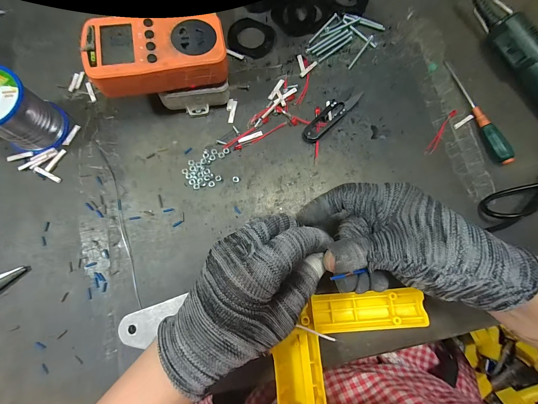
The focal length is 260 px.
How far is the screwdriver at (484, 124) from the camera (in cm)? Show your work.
Edges: (444, 63), (514, 160)
Actual size across the view ≈ 14.5 cm
Size in pixels = √((514 − 444)² + (160 − 63)²) = 120 px
Depth = focal length × actual size ÷ size in pixels = 260 × 14.5 ÷ 120 = 31.4 cm
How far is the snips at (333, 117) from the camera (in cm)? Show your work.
Edges: (307, 142), (362, 91)
Actual size across the view ≈ 8.9 cm
Size in pixels = √((362 − 307)² + (142 − 91)²) = 75 px
Depth = focal length × actual size ÷ size in pixels = 260 × 8.9 ÷ 75 = 30.9 cm
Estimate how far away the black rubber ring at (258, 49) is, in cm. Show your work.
Edges: (228, 29), (273, 46)
Actual size across the view ≈ 6.1 cm
Size in pixels = √((273 − 228)² + (46 − 29)²) = 48 px
Depth = focal length × actual size ÷ size in pixels = 260 × 6.1 ÷ 48 = 33.0 cm
